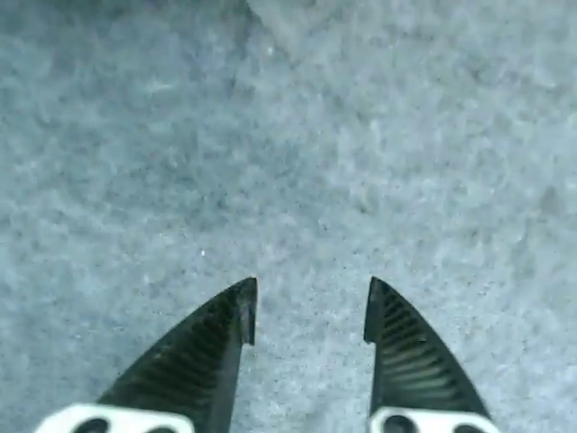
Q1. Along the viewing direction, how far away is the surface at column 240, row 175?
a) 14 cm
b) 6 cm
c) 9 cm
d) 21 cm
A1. a

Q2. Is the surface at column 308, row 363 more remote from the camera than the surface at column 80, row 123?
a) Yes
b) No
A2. a

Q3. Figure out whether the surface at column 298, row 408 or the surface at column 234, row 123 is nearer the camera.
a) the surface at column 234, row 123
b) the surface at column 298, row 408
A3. a

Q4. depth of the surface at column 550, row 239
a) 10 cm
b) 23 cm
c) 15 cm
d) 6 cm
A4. c

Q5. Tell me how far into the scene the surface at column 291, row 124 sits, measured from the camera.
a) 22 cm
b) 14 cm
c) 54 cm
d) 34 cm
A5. b

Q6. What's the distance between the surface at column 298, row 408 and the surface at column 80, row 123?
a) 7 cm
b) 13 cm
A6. b

